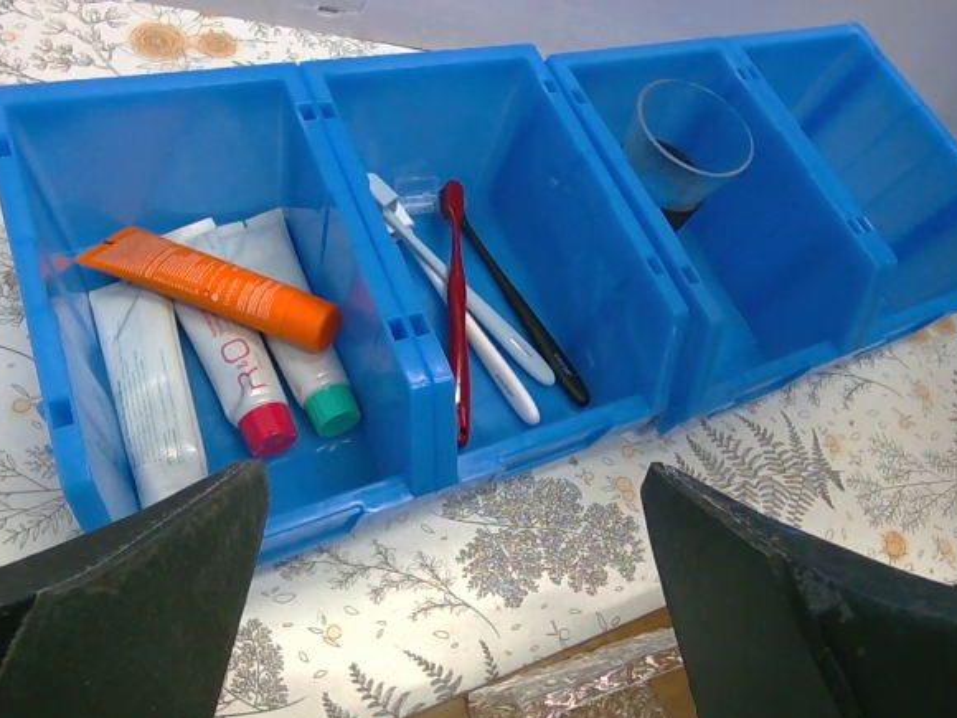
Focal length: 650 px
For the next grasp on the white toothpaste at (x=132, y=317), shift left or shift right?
Left.

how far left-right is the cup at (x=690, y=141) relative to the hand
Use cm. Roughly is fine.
Right by 18 centimeters.

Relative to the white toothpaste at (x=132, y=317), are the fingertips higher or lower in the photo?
Lower.

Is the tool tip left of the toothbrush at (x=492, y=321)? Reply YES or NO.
YES.

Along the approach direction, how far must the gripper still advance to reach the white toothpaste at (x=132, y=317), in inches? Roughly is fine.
7 inches.

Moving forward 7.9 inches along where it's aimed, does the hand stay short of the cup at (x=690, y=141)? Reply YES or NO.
YES.

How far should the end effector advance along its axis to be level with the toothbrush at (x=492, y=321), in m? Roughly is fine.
0.23 meters.

